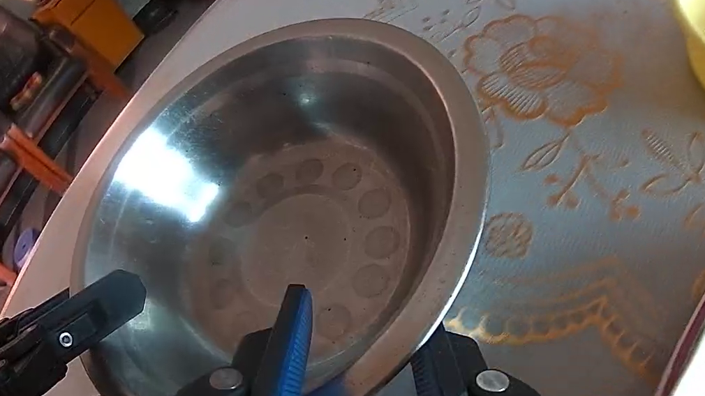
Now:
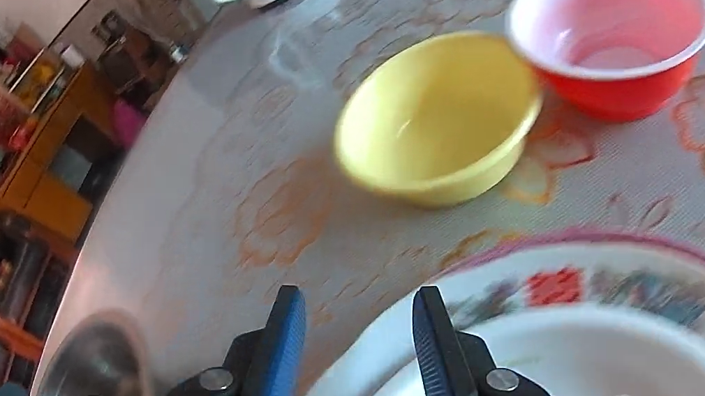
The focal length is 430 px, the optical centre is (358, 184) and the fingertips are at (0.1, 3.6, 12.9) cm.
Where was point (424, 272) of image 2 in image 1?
out of view
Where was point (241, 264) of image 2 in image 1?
[483, 108]
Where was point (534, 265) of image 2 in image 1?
out of view
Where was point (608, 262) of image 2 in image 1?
out of view
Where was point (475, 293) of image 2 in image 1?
out of view
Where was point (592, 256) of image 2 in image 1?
out of view
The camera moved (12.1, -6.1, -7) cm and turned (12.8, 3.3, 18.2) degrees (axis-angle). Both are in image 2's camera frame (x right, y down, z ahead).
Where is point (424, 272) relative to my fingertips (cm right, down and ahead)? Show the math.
Same point in image 1: out of view, so can't triangulate
Depth by eye ≈ 21.0 cm
Right of the camera = (x - centre x) * depth / focal length = (424 - 358) * 21.0 / 430 = 3.2 cm
Down from the camera = (y - centre y) * depth / focal length = (272 - 184) * 21.0 / 430 = 4.3 cm
Offset = (right, down, depth) - fingertips = (3.2, 4.3, 21.0) - (0.1, 3.6, 12.9) = (3.1, 0.7, 8.1) cm
Would closing now pinch that exact spot? no
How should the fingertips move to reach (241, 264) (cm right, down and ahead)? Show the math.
Same point in image 1: (483, 108)
Lens distortion: small
Corrected for the turn = (483, 108) rotated by (-12.8, -3.3, -18.2) degrees = (440, 174)
Parallax in x = 440 - 241 = 199 px
Pixels from centre = 440 - 358 = 82 px
Depth = (focal length * move right - pixels from centre * move ahead) / parallax = (430 * 12.1 - 82 * (-7)) / 199 = (5203 - (-574)) / 199 = 5777 / 199 = 29.0 cm
Right of the camera ≈ -8.1 cm
Down from the camera ≈ 5.6 cm
Offset = (right, down, depth) - fingertips = (-8.1, 5.6, 29.0) - (0.1, 3.6, 12.9) = (-8.2, 2.0, 16.1) cm
Would closing now pinch that exact spot? no
